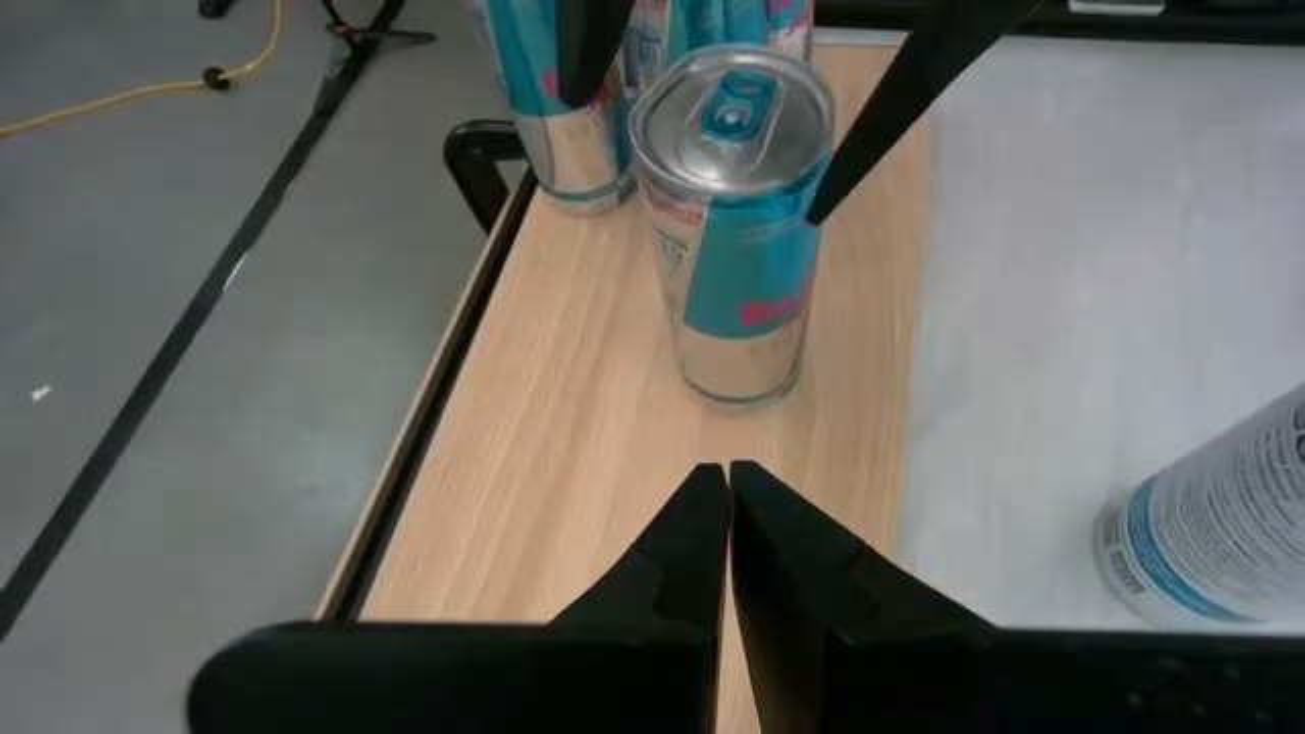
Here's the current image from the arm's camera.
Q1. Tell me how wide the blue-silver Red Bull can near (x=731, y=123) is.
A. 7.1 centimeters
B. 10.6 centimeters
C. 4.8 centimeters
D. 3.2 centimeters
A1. C

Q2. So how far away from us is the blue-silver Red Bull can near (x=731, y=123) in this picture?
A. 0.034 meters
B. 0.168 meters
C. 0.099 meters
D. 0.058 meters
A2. B

